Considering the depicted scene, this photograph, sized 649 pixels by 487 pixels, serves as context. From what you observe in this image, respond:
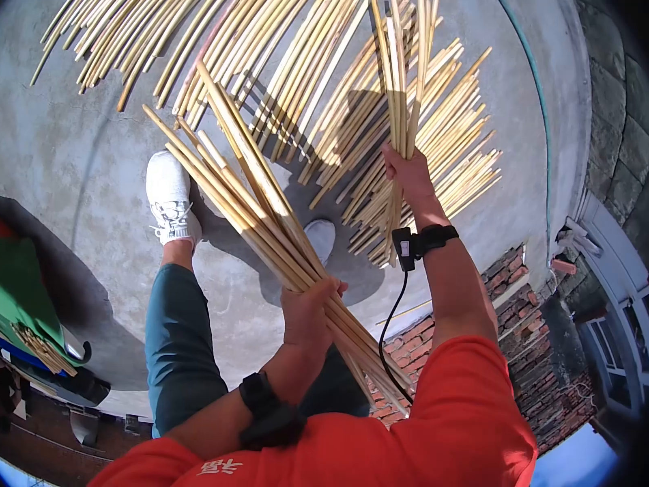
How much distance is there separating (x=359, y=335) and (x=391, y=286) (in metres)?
0.792

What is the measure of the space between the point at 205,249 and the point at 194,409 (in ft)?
1.531

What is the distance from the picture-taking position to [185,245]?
0.440 metres

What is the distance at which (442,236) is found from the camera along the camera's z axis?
34.6cm

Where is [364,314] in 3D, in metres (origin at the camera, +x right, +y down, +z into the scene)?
(0.198, 0.340, 1.164)

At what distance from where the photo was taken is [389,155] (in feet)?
1.293

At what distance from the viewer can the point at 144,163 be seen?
15.66 inches

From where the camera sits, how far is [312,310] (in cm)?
27.5

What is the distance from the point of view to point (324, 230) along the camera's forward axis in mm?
630

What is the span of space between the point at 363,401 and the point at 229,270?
1.713 feet

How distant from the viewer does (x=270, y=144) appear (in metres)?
0.464

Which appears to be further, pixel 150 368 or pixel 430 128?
pixel 430 128

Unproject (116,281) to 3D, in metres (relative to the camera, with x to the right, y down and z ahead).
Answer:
(-0.647, 0.125, 0.574)

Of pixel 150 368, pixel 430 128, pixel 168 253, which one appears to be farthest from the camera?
pixel 430 128

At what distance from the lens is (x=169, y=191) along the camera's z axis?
0.414m

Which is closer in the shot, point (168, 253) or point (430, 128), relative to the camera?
point (168, 253)

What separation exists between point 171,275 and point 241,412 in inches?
10.83

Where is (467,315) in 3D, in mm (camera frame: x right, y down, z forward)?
(194, 96, 285)

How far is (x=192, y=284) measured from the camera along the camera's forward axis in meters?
0.404

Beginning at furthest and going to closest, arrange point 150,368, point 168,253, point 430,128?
point 430,128, point 168,253, point 150,368

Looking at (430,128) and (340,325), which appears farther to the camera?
(430,128)

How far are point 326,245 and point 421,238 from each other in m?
0.325

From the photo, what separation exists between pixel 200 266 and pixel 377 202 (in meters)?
0.532
